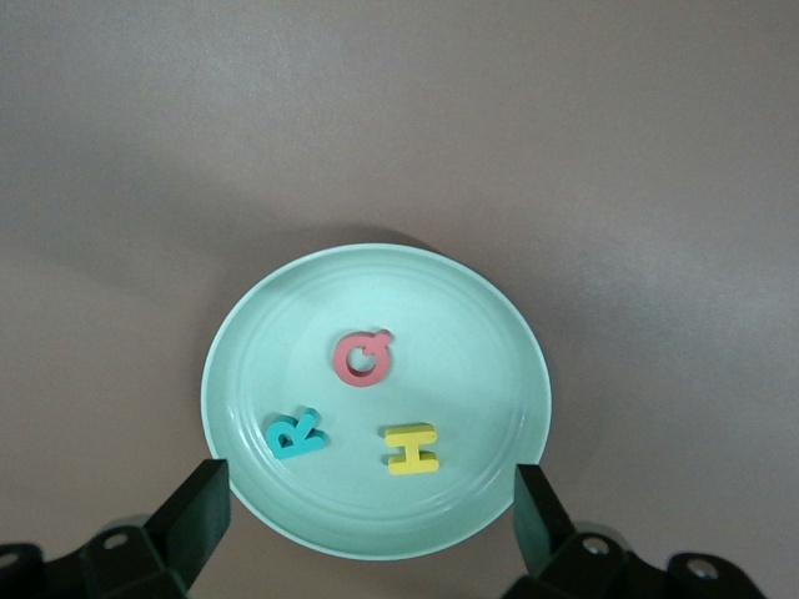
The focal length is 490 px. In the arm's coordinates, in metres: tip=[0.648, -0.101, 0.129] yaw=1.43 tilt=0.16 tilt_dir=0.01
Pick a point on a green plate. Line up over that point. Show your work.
Green plate: pixel (467, 373)
Going straight down, the gripper lands at: (380, 359)
Offset right in the image ≈ 0.052 m
Offset up in the image ≈ -0.013 m
Image right, in the arm's axes = (cos(yaw), sin(yaw)) = (cos(1.43), sin(1.43)) = (0.140, 0.990)
Image up, in the arm's axes = (-sin(yaw), cos(yaw)) = (-0.990, 0.140)
Move = offset right · image right + offset up · image up = 0.052 · (0.140, 0.990) + (-0.013) · (-0.990, 0.140) = (0.020, 0.050) m
Target = tip + move = (0.648, -0.101) + (0.020, 0.050) = (0.668, -0.051) m
Length of the move = √(0.020² + 0.050²) = 0.054 m
Lined up before moving (within 0.02 m)? 0.054 ≥ 0.02, so no
